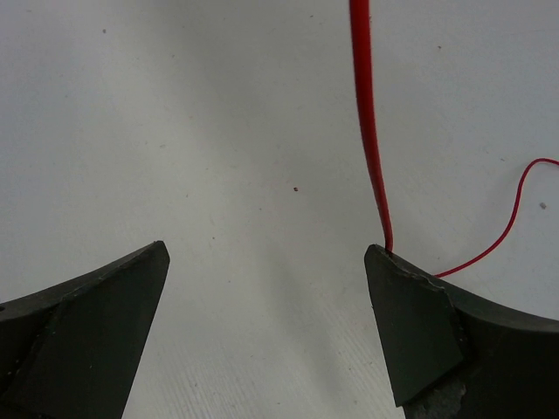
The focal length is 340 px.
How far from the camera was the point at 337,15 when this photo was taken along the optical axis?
40.6cm

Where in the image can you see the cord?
(367, 122)

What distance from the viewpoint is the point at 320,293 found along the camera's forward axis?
0.953ft

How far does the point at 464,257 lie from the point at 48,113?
45.5 centimetres

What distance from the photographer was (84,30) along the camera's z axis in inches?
16.75

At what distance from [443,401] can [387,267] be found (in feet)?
0.16

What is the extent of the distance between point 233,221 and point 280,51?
0.692 feet

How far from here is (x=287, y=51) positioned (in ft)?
1.28

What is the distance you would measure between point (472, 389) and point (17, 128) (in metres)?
0.47

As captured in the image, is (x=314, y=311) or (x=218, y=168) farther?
(x=218, y=168)

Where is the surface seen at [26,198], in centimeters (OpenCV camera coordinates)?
(-25.7, -1.6, 34.4)

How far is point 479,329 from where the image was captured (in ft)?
0.23

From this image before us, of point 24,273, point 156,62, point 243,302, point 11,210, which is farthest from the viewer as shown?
point 156,62

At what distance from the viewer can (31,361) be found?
0.07 metres

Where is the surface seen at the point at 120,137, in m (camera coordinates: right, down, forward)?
(-0.171, -0.082, 0.363)

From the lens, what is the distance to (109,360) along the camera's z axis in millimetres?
100

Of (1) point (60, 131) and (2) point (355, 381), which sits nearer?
(2) point (355, 381)

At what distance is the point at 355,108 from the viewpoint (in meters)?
0.36
